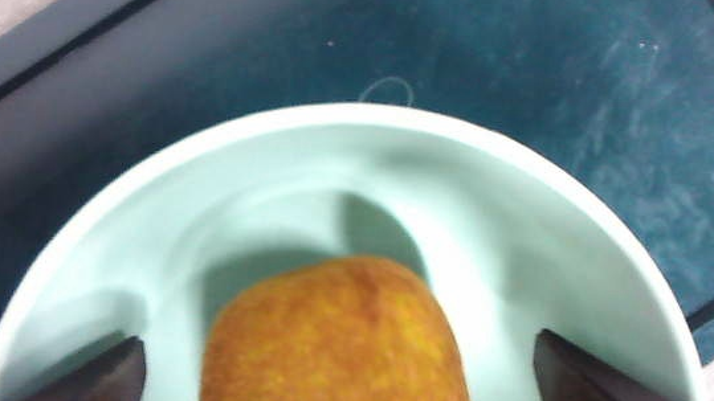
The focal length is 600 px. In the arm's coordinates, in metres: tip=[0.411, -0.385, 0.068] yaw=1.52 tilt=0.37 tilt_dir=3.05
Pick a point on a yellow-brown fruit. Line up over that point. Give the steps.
Yellow-brown fruit: at (341, 397)
Spot straight below the gripper: (347, 349)
Offset right in the image ≈ -0.002 m
Offset up in the image ≈ -0.006 m
Image right, in the arm's axes = (cos(yaw), sin(yaw)) = (cos(1.52), sin(1.52)) = (0.051, 0.999)
Image up, in the arm's axes = (-sin(yaw), cos(yaw)) = (-0.999, 0.051)
Move = offset right * image right + offset up * image up = -0.002 * (0.051, 0.999) + (-0.006) * (-0.999, 0.051) = (0.006, -0.002) m
Target = tip + move = (0.411, -0.385) + (0.006, -0.002) = (0.417, -0.387) m
Distance to move = sqrt(0.006^2 + (-0.002)^2) = 0.006 m
Already lined up (within 0.02 m)? 0.006 < 0.02, so yes
